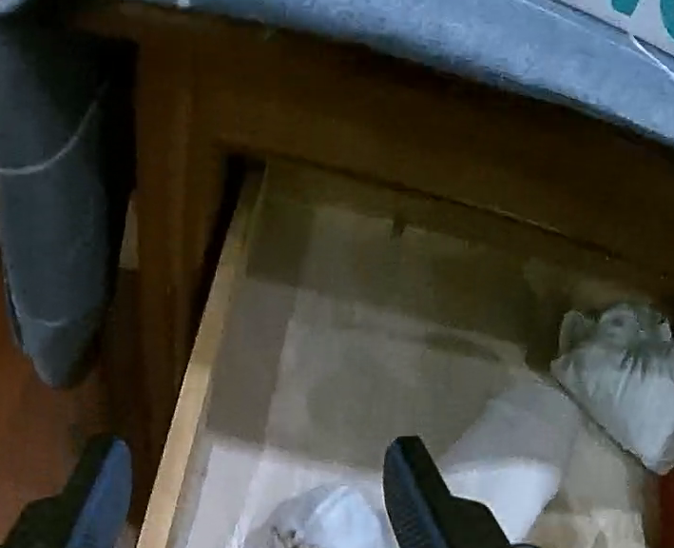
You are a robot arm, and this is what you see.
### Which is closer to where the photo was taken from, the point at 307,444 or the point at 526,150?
The point at 526,150.

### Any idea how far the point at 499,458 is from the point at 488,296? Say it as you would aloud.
One hundred thirty-four millimetres.

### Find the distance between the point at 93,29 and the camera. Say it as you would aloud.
One hundred forty-four millimetres.

